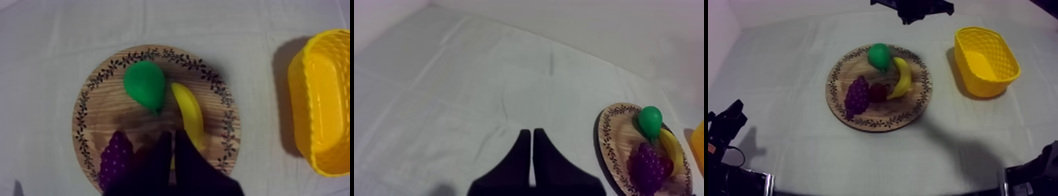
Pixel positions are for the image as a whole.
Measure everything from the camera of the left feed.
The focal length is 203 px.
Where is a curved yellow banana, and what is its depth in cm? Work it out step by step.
Pixel: (190, 115)
Opposite edges: (181, 84), (201, 147)
Apparent span = √((201 - 181)² + (147 - 84)²) = 66 px
Real span ≈ 10.3 cm
Depth = focal length · real span / apparent span = 203 · 10.3 / 66 = 31.7 cm
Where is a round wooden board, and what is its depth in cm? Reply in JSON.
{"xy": [101, 117], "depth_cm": 34.4}
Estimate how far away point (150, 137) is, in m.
0.338
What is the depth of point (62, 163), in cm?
34.7
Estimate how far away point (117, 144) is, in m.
0.308
